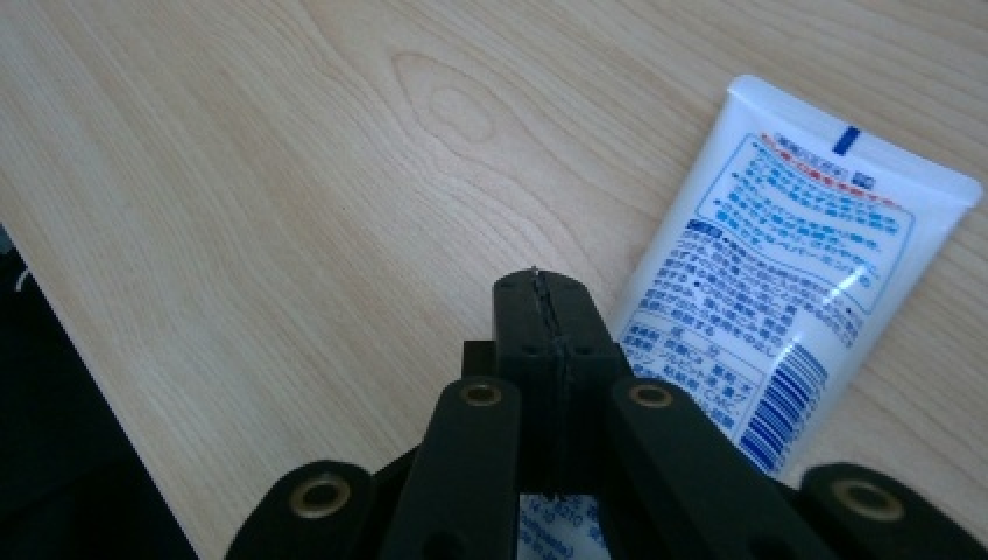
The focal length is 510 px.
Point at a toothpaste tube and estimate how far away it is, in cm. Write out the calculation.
Pixel: (814, 215)
Opposite edges: (680, 192), (880, 334)
Apparent size = √((880 − 680)² + (334 − 192)²) = 245 px
Actual size ≈ 5.6 cm
Distance from the camera = focal length × actual size / apparent size = 510 × 5.6 / 245 = 11.7 cm
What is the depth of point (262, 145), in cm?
16.0
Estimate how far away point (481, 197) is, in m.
0.14
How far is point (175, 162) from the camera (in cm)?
16.3
